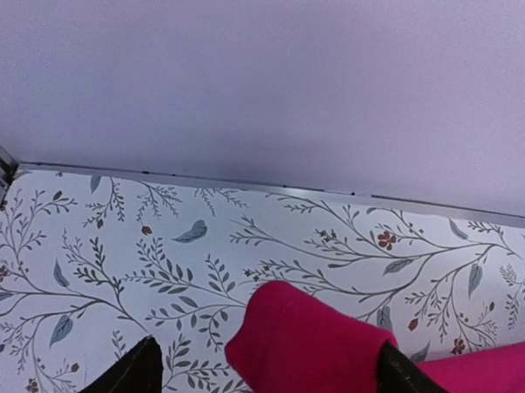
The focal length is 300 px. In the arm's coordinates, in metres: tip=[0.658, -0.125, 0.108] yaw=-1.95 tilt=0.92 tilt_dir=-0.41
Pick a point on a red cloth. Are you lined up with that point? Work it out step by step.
Red cloth: pixel (482, 382)
Where the gripper would land if lowered vertically: (258, 349)
Error right in the image ≈ 0.178 m
Error up in the image ≈ -0.050 m
Image right, in the arm's axes = (cos(yaw), sin(yaw)) = (cos(-1.95), sin(-1.95)) = (-0.370, -0.929)
Image up, in the arm's axes = (-sin(yaw), cos(yaw)) = (0.929, -0.370)
Move = error right · image right + error up · image up = 0.178 · (-0.370, -0.929) + (-0.050) · (0.929, -0.370) = (-0.112, -0.147) m
New position = tip + move = (0.658, -0.125) + (-0.112, -0.147) = (0.546, -0.272) m
Length of the move = √((-0.112)² + (-0.147)²) = 0.185 m
Lined up (within 0.02 m)? 0.185 ≥ 0.02, so no
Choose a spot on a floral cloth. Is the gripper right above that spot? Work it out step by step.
Floral cloth: pixel (102, 262)
Where the gripper would land if lowered vertically: (258, 349)
Error right in the image ≈ -0.124 m
Error up in the image ≈ 0.056 m
Image right, in the arm's axes = (cos(yaw), sin(yaw)) = (cos(-1.95), sin(-1.95)) = (-0.370, -0.929)
Image up, in the arm's axes = (-sin(yaw), cos(yaw)) = (0.929, -0.370)
Move = error right · image right + error up · image up = -0.124 · (-0.370, -0.929) + 0.056 · (0.929, -0.370) = (0.098, 0.094) m
New position = tip + move = (0.658, -0.125) + (0.098, 0.094) = (0.756, -0.031) m
Length of the move = √(0.098² + 0.094²) = 0.136 m
Lined up (within 0.02 m)? 0.136 ≥ 0.02, so no
